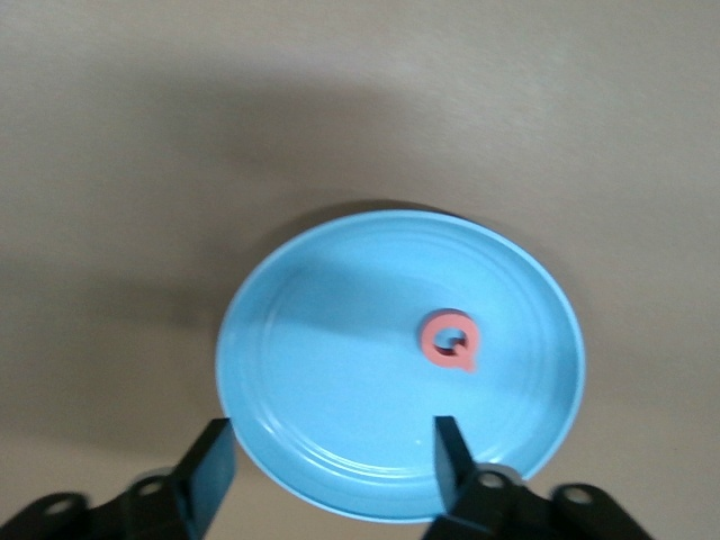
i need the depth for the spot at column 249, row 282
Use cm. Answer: It's about 21.7 cm away.
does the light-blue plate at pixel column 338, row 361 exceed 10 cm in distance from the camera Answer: yes
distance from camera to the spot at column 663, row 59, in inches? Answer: 7.9 in.
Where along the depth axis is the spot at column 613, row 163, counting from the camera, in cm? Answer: About 21.6 cm.
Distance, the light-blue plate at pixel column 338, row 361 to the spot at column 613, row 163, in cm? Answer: They're about 17.9 cm apart.
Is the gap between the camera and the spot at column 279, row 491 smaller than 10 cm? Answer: no
